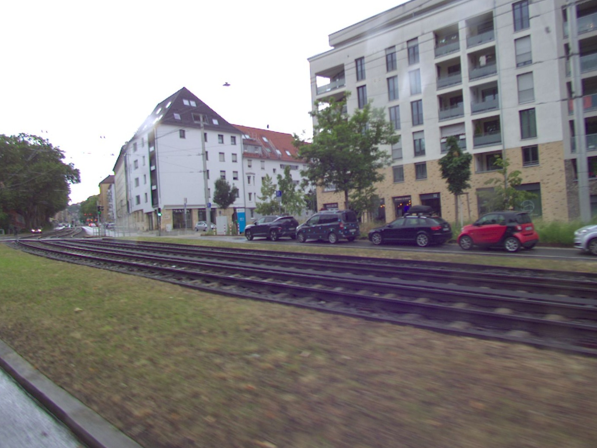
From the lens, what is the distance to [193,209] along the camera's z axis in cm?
7022

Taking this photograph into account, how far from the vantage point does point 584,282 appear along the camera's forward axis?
851 centimetres

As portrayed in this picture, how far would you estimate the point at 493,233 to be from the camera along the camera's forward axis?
1677cm

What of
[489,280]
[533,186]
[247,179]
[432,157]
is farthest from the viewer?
[247,179]

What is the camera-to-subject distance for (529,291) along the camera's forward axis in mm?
7648

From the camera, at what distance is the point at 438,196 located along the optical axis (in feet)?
130

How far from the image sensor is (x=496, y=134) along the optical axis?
3583 centimetres

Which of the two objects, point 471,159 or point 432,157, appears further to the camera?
point 432,157

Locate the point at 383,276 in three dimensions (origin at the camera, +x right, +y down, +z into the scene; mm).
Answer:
(1960, 1167, 9888)

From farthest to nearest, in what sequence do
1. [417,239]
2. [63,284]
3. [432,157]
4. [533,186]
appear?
[432,157]
[533,186]
[417,239]
[63,284]

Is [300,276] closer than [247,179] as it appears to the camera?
Yes

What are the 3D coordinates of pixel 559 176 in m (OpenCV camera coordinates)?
(20.25, -3.59, 32.88)

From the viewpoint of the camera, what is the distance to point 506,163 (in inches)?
1391

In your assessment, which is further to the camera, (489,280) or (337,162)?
(337,162)

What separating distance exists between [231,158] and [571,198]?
2166 inches

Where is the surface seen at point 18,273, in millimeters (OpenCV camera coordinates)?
(-6991, 1204, 10862)

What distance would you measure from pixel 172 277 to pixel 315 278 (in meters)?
3.49

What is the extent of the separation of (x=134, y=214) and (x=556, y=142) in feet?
226

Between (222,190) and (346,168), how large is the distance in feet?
135

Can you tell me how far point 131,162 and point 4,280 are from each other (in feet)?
244

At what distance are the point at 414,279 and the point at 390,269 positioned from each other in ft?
7.15

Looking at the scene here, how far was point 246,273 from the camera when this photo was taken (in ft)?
35.3

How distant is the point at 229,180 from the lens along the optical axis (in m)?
75.0
